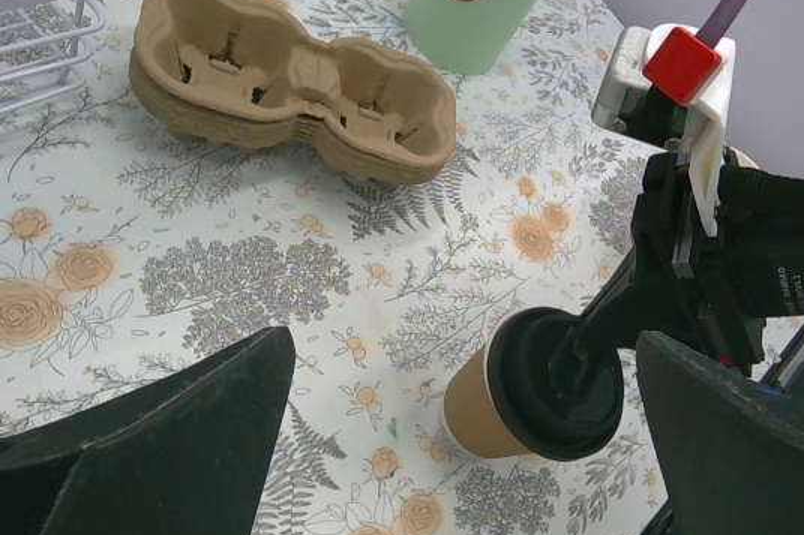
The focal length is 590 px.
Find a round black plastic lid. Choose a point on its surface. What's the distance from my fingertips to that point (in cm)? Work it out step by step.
Where the fingertips would meet: pixel (462, 343), depth: about 14.9 cm
Round black plastic lid: pixel (564, 427), depth: about 31.6 cm
Forward = object depth - fingertip depth = 31.6 - 14.9 = 16.7 cm
Right of the fingertips: about 5.3 cm
Down from the fingertips: about 6.6 cm
Straight-line distance = sqrt(forward^2 + right^2 + down^2) = sqrt(16.7^2 + 5.3^2 + 6.6^2) = 18.7 cm
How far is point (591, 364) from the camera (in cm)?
32.5
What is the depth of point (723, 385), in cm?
10.2
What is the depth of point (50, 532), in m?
0.064
